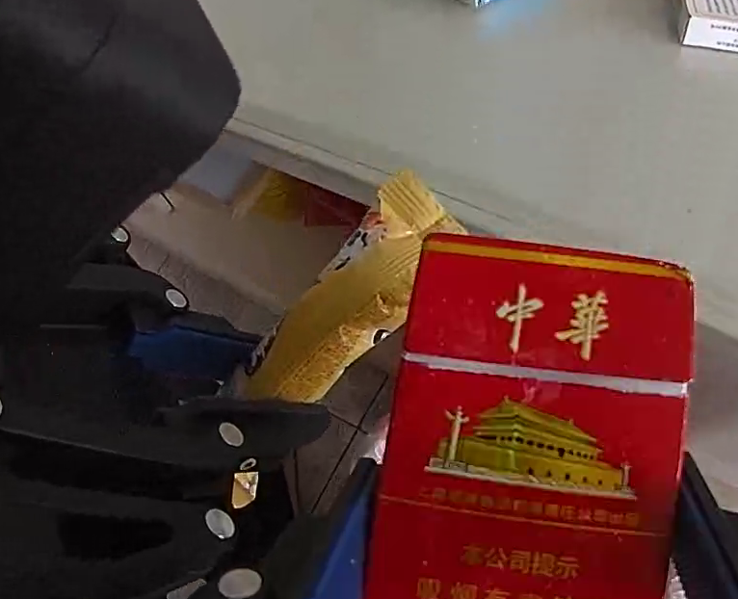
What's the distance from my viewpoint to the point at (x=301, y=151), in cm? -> ~27.9 centimetres
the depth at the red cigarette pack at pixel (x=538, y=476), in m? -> ~0.099 metres
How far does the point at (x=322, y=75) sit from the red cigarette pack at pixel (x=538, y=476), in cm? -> ~25.3 centimetres
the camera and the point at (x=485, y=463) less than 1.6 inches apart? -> no
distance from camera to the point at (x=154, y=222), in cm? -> ~78.4 centimetres
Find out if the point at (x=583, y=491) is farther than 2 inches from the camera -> yes
